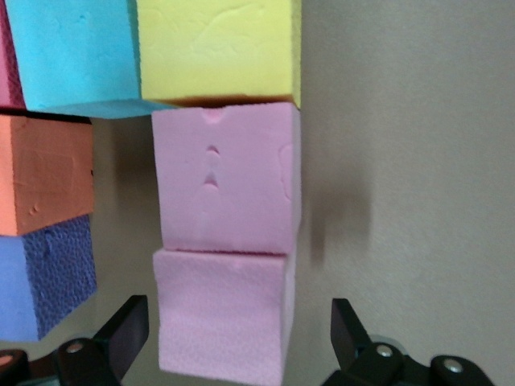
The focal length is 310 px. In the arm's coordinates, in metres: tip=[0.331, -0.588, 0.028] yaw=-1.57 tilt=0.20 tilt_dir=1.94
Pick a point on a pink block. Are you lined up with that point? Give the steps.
Pink block: at (223, 311)
Spot straight below the gripper: (240, 314)
Gap right in the picture ≈ 0.001 m
Gap up in the picture ≈ 0.018 m
Picture right, in the arm's axes = (cos(yaw), sin(yaw)) = (cos(-1.57), sin(-1.57)) = (0.001, -1.000)
Picture up, in the arm's axes = (-sin(yaw), cos(yaw)) = (1.000, 0.001)
Move = gap right * picture right + gap up * picture up = 0.001 * (0.001, -1.000) + 0.018 * (1.000, 0.001) = (0.018, -0.001) m
Target = tip + move = (0.331, -0.588) + (0.018, -0.001) = (0.349, -0.589) m
Distance to move = sqrt(0.018^2 + (-0.001)^2) = 0.018 m
Lined up (within 0.02 m)? 0.018 < 0.02, so yes
